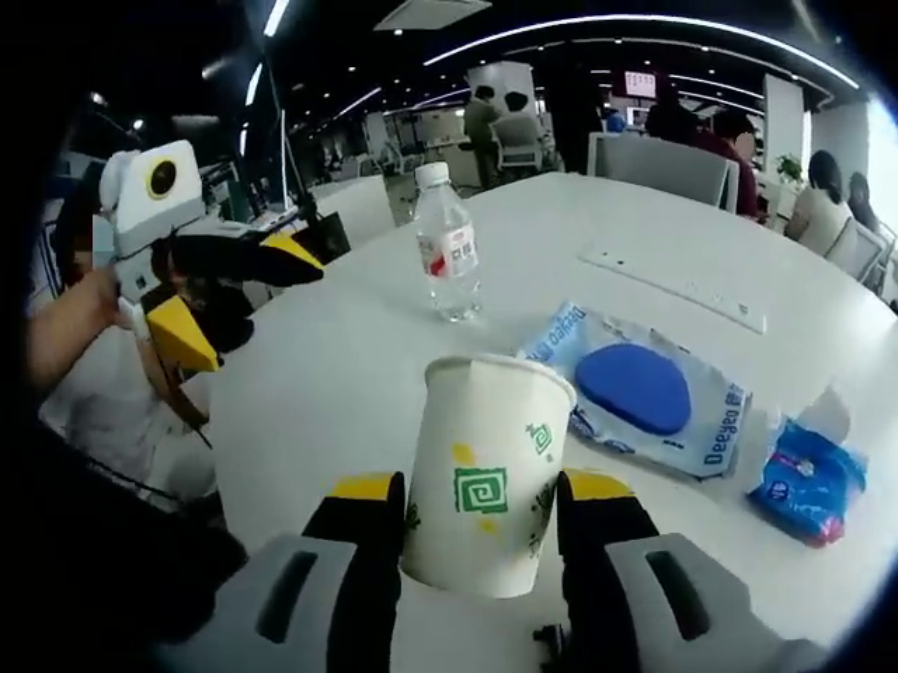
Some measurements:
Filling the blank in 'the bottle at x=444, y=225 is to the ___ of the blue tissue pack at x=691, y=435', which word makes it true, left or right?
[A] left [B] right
A

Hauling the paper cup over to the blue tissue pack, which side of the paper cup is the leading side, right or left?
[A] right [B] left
A

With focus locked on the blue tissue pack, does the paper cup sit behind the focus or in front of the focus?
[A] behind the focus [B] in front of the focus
B

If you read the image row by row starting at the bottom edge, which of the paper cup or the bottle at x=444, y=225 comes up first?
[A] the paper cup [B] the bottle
A

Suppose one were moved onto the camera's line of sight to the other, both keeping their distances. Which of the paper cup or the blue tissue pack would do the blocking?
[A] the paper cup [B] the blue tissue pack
A

